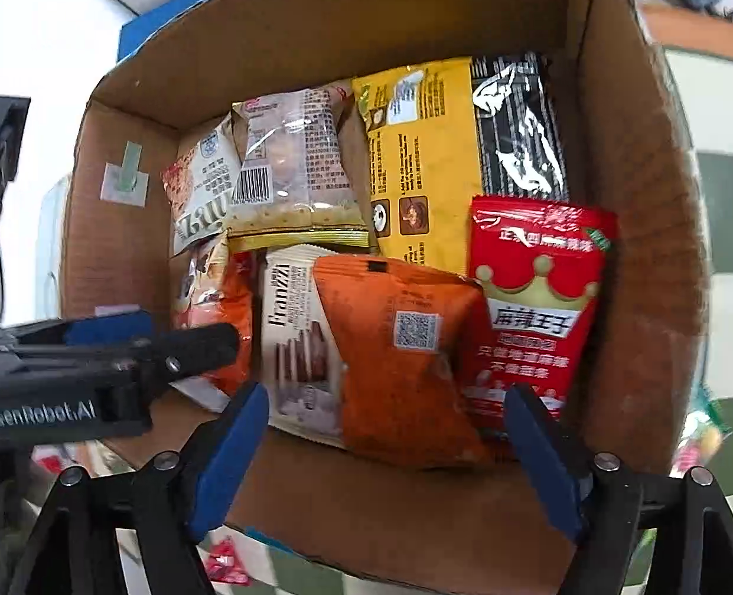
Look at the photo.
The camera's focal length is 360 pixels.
- which one closer to camera, the point at [533, 226] or the point at [684, 190]?
- the point at [684, 190]
- Depth of the point at [377, 437] from the viewer? Use m.
- 0.162 m
- which of the point at [138, 457] and the point at [605, 195] does the camera see from farther away
- the point at [138, 457]
- Find the depth of the point at [645, 334]. Use m.
- 0.087 m
- Checking: how far is the point at [533, 226] from the point at [645, 334]? Use m.
- 0.057 m
- Is the gap between the camera and the point at [192, 284] smaller than 0.3 m? Write 1 for yes and 0 for no.
- 1
